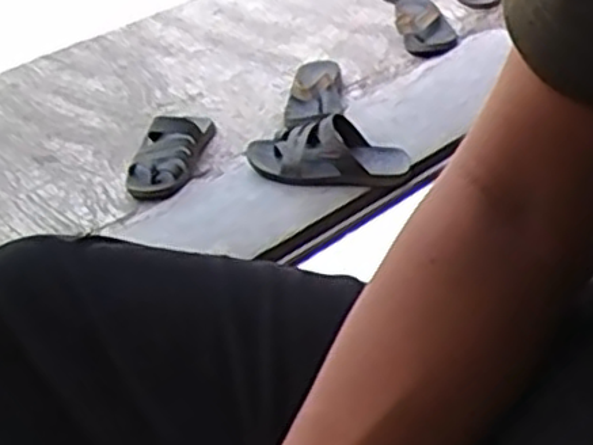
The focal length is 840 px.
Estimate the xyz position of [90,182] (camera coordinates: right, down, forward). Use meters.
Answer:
(-0.348, -0.068, 1.414)

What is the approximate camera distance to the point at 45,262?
49.6 centimetres

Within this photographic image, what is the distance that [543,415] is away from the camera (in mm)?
329

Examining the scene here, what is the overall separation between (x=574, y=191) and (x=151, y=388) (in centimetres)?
23.8

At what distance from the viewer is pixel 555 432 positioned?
1.060ft

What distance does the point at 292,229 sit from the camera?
1.296 metres

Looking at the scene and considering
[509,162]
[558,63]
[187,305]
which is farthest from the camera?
[187,305]

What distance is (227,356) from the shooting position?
422mm

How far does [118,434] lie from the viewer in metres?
0.442

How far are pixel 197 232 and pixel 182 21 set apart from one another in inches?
31.21

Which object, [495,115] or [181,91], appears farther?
[181,91]

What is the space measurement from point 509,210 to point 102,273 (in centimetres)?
24.9

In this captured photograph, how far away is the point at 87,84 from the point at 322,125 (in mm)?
551

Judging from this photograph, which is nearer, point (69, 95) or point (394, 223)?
point (394, 223)

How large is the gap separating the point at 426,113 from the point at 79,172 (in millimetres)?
626

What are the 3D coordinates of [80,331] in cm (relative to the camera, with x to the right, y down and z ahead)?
(-11.7, 5.9, 45.5)

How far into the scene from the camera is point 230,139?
150.2 cm

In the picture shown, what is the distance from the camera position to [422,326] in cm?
33.4

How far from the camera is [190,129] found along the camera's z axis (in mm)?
1440

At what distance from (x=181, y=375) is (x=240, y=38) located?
4.837 feet

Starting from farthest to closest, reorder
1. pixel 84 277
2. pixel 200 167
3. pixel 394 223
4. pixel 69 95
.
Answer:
pixel 69 95 > pixel 200 167 > pixel 394 223 > pixel 84 277

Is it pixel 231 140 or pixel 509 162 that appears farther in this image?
pixel 231 140

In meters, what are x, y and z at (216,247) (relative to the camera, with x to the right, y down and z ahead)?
(-0.124, 0.039, 1.294)
